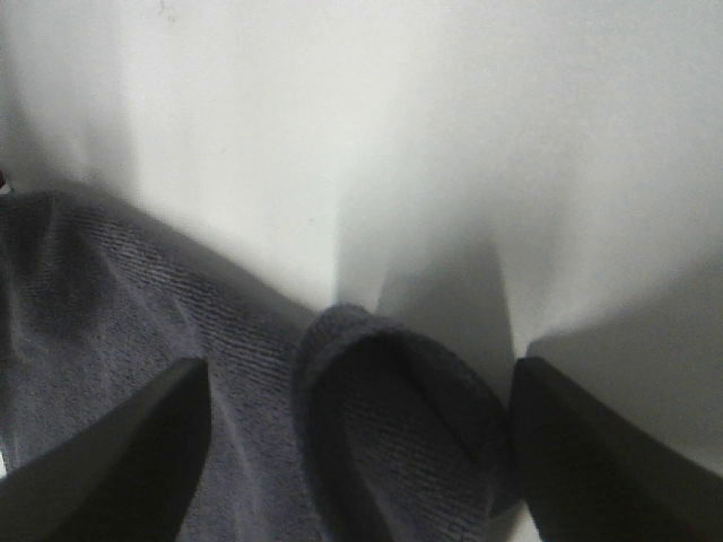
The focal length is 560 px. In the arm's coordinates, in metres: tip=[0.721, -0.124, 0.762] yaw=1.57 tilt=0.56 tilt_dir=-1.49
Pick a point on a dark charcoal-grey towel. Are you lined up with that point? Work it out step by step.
Dark charcoal-grey towel: at (357, 434)
Going straight down, the gripper lands at: (386, 373)
Gap right in the picture ~ -0.003 m
Gap up in the picture ~ -0.013 m
Picture right, in the arm's axes = (cos(yaw), sin(yaw)) = (cos(1.57), sin(1.57)) = (0.001, 1.000)
Picture up, in the arm's axes = (-sin(yaw), cos(yaw)) = (-1.000, 0.001)
Move = gap right * picture right + gap up * picture up = -0.003 * (0.001, 1.000) + (-0.013) * (-1.000, 0.001) = (0.013, -0.003) m
Goal = tip + move = (0.721, -0.124) + (0.013, -0.003) = (0.734, -0.127) m
Distance to move = sqrt(0.013**2 + (-0.003)**2) = 0.013 m
Lined up (within 0.02 m)? 0.013 < 0.02, so yes
